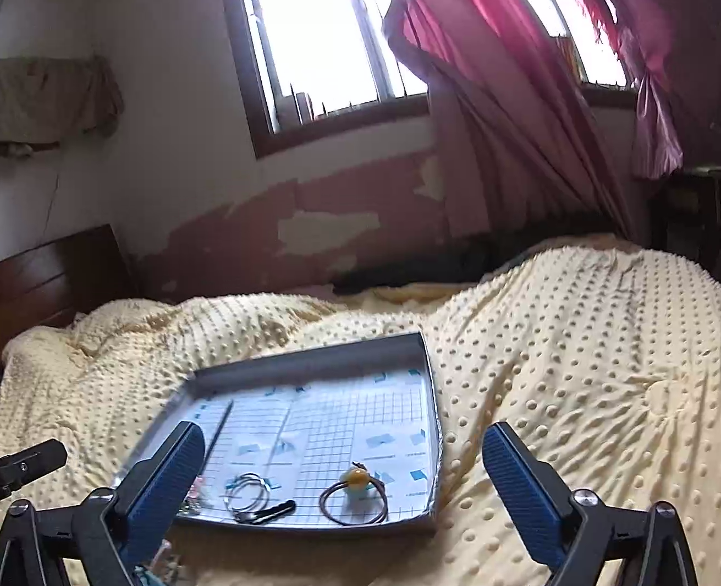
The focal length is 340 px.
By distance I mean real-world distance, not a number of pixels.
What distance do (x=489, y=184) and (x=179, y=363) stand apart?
0.963 meters

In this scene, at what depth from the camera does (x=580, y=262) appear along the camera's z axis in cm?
43.9

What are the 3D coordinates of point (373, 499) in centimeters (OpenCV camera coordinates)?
(1.2, 16.7, 23.8)

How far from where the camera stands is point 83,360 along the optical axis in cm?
64.0

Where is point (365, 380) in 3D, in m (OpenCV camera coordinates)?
(0.006, 0.104, 0.393)

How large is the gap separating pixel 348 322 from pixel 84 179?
5.068ft

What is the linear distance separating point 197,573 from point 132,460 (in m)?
0.186

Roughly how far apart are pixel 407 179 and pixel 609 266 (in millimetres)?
764

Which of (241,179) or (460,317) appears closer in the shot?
(460,317)

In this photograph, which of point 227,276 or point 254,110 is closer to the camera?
point 254,110

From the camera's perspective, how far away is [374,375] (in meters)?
0.397

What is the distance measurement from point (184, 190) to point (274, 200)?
0.430 meters

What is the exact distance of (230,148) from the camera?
1159 millimetres

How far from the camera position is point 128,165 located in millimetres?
1248

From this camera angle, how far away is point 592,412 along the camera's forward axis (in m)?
0.228

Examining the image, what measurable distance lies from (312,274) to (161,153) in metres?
0.879

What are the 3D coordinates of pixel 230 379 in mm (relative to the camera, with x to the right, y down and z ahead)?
(-187, 121, 449)

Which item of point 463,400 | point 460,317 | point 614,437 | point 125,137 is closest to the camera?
point 614,437

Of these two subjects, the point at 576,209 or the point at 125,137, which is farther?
the point at 125,137

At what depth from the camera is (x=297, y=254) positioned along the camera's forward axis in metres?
1.239

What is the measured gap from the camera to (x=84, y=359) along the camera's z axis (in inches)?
25.43

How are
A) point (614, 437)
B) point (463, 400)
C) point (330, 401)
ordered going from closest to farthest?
point (614, 437), point (463, 400), point (330, 401)

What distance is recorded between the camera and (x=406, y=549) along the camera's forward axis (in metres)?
0.189
